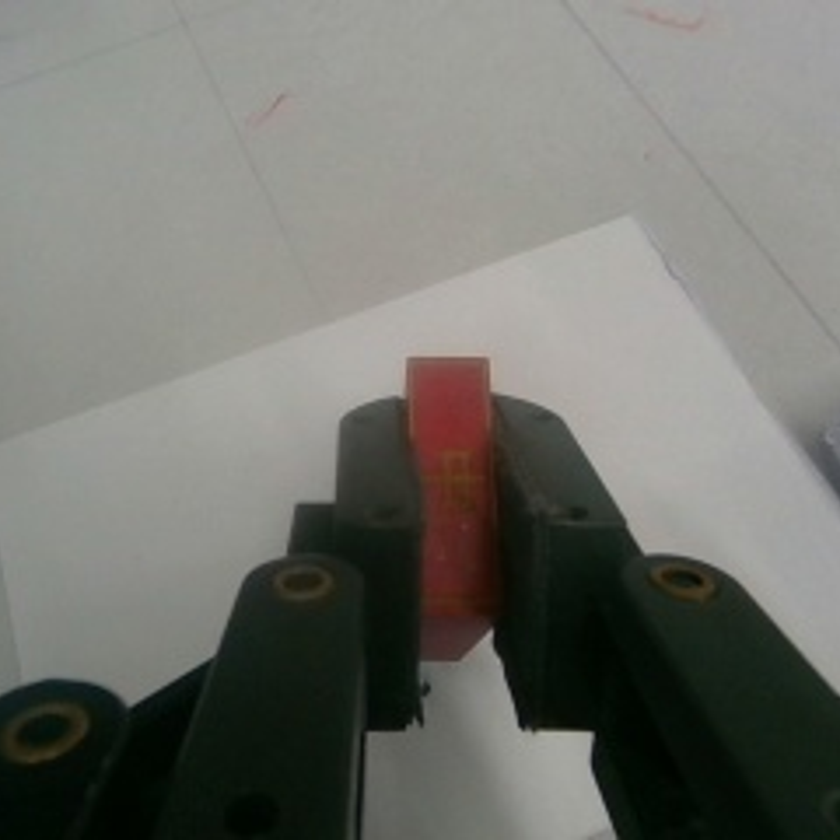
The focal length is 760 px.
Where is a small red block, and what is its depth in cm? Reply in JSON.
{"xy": [449, 481], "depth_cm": 9.4}
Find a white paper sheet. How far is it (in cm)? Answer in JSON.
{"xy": [162, 509], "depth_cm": 14.9}
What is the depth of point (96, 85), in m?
0.195
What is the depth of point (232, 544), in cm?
14.5
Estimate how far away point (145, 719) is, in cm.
6.3
